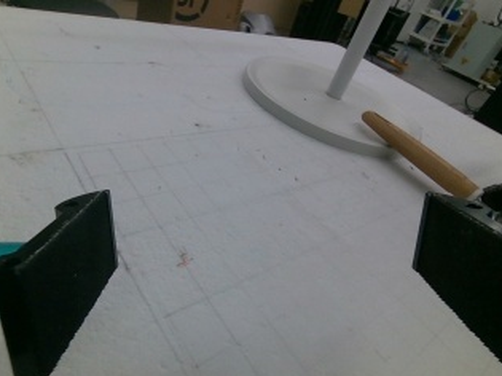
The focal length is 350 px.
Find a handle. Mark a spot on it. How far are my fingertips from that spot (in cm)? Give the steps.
Where the fingertips would meet: at (262, 210), depth ≈ 11.2 cm
Handle: at (435, 168), depth ≈ 29.0 cm
Forward = object depth - fingertip depth = 29.0 - 11.2 = 17.8 cm
Right of the fingertips ≈ 16.4 cm
Down from the fingertips ≈ -2.5 cm
Total distance = √(forward² + right² + down²) = √(17.8² + 16.4² + (-2.5)²) = 24.3 cm
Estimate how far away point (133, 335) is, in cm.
12.9
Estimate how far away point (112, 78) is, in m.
0.298
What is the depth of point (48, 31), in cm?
34.4
